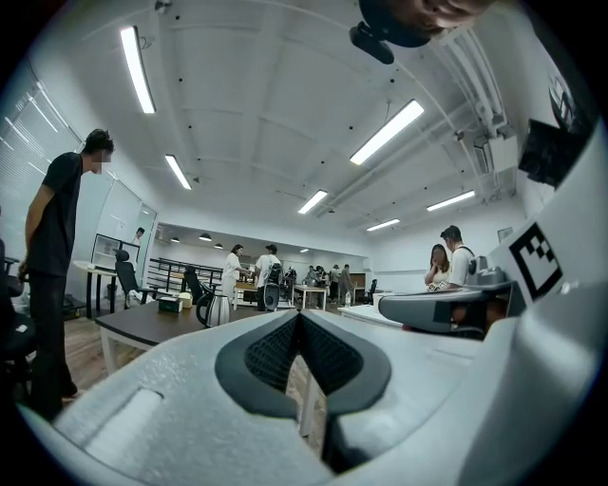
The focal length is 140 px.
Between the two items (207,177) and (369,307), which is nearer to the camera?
(369,307)

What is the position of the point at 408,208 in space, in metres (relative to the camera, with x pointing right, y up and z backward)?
(3.625, 1.082, -4.100)

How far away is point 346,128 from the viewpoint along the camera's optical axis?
2.244 metres

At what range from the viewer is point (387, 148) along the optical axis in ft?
7.840

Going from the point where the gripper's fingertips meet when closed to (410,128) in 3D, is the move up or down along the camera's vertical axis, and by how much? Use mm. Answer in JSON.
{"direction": "up", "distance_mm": 2024}

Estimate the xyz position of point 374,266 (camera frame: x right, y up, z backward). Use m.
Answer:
(3.388, -1.186, -6.110)

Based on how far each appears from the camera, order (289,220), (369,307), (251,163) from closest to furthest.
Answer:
(369,307) → (251,163) → (289,220)

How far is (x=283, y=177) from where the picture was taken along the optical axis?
3.840 metres

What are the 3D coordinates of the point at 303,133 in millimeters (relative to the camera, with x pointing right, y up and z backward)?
(53, 2140, -2474)

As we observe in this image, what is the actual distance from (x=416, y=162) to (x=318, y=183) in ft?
8.317

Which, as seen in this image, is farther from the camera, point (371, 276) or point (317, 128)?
point (371, 276)

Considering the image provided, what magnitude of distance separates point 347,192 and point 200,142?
13.077ft

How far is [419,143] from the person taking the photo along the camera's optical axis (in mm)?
2023

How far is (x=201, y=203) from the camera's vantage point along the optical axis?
4033mm

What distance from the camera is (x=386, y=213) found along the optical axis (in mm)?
4681

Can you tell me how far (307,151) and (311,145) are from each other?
7.27 inches

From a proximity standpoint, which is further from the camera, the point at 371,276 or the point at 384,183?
the point at 371,276

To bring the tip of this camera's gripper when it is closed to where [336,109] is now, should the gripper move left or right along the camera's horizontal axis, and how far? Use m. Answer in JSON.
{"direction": "right", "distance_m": 0.608}

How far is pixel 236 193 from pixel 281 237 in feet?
7.237

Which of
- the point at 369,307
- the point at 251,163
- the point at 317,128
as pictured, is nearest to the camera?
the point at 369,307

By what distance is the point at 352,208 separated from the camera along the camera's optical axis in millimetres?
4740

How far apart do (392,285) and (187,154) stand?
8.100 metres

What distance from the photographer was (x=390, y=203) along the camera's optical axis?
4.086 m

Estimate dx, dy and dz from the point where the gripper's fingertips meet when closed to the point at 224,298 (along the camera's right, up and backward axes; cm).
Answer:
(-48.2, -30.9, -68.8)

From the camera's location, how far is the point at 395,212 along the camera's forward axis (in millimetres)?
4485

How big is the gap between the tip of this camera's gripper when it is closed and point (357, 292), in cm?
736.6

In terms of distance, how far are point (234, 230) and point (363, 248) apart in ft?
17.735
